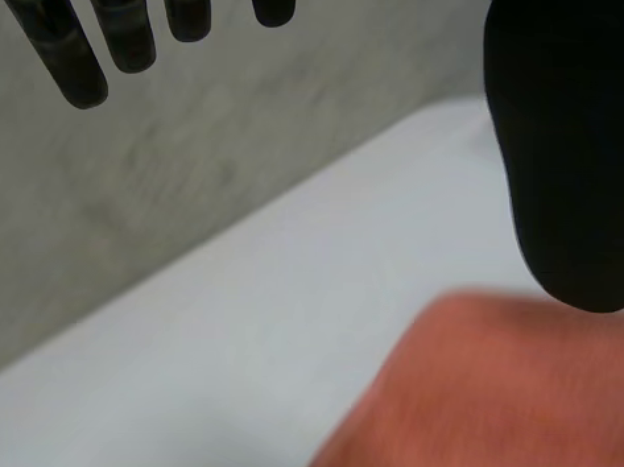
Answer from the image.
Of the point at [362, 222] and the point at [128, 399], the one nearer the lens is the point at [128, 399].
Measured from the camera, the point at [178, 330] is 50.7 cm away.
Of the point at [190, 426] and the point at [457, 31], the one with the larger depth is the point at [457, 31].
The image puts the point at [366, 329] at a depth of 40.0 cm.
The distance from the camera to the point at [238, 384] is 39.5 cm.
